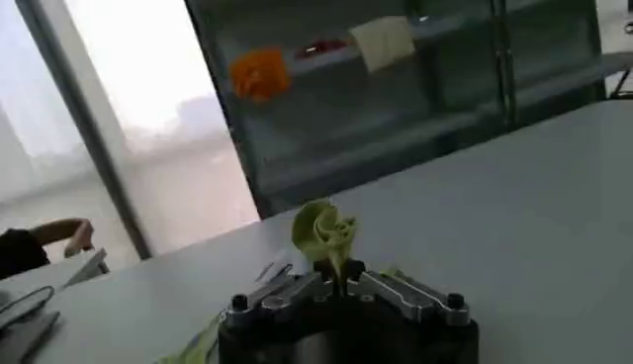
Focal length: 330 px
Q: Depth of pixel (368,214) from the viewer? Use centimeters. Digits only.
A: 51.2
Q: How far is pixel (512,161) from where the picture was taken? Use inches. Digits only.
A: 21.5
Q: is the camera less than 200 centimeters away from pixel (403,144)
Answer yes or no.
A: yes
